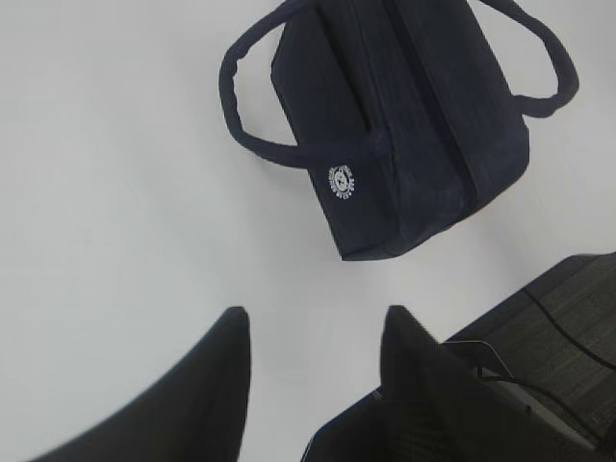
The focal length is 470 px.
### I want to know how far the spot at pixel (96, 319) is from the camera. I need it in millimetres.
455 millimetres

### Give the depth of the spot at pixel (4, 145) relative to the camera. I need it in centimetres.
47.6 centimetres

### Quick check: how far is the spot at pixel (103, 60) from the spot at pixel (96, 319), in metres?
0.266 metres

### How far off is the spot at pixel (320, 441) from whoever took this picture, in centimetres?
45.1 centimetres

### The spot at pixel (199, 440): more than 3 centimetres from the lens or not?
Yes

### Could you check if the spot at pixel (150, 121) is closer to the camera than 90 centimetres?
Yes

